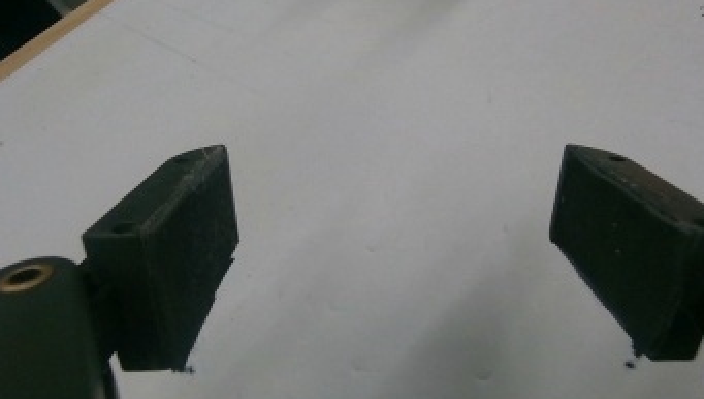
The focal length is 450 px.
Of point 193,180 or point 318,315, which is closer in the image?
point 193,180

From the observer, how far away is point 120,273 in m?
0.075

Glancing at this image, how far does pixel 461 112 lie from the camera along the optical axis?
18.0cm

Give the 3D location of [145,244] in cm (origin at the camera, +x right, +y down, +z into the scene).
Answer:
(-3.3, 0.7, 7.4)

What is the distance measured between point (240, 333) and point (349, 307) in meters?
0.039

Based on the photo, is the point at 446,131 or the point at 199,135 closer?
the point at 446,131

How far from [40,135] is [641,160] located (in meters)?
0.308

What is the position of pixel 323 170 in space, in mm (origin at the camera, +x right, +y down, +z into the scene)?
(-12, -12, 185)

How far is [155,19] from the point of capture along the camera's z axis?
0.317 meters

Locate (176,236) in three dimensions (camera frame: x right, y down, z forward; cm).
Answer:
(-3.2, 0.7, 8.3)

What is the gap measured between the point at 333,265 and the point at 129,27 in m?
0.266

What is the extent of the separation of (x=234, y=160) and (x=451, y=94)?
3.94 inches

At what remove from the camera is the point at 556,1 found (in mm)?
202

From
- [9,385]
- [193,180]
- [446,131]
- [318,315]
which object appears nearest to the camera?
[9,385]

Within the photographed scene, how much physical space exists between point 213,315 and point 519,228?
0.109m

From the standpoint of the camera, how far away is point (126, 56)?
297 millimetres

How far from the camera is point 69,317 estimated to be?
64mm

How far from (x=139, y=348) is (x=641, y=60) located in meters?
0.190

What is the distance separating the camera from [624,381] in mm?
110

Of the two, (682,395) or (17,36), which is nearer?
(682,395)

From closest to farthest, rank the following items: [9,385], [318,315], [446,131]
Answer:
1. [9,385]
2. [318,315]
3. [446,131]

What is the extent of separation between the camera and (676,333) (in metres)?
0.073

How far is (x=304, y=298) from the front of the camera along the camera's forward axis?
0.153 m
